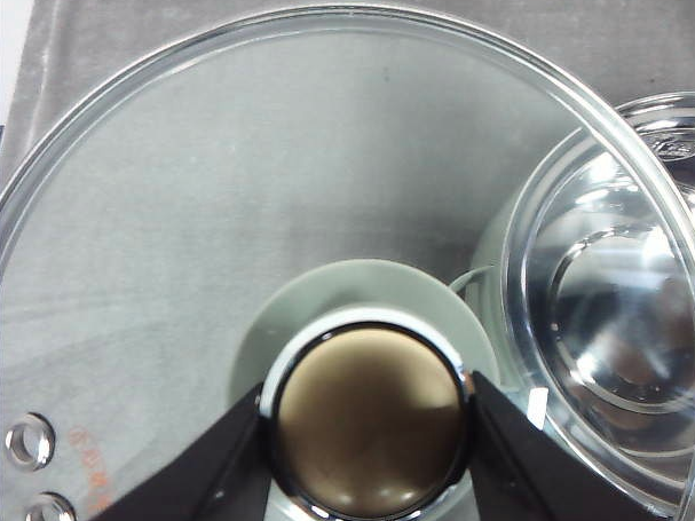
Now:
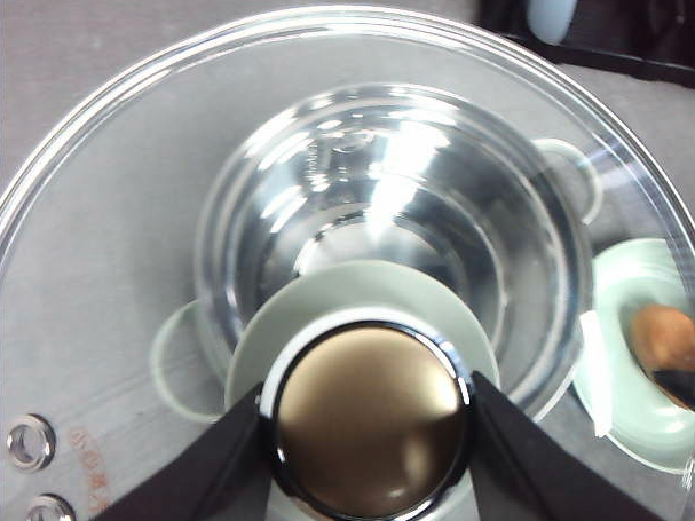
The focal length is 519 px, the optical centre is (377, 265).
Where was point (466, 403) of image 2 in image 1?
on the gripper
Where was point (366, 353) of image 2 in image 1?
moved
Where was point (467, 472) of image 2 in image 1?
on the gripper
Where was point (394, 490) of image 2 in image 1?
moved
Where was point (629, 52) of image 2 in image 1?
out of view
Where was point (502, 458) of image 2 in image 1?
on the gripper
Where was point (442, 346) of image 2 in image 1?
moved
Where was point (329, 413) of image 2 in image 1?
moved
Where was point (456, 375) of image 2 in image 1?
moved
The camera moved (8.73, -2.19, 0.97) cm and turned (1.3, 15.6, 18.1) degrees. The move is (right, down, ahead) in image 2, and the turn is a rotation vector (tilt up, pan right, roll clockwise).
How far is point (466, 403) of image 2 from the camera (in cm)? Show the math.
In image 1: it moves with the camera, so can't triangulate
Depth by eye: about 10.9 cm
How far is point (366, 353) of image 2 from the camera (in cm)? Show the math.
In image 1: it moved, so can't triangulate
Depth by eye: about 10.7 cm
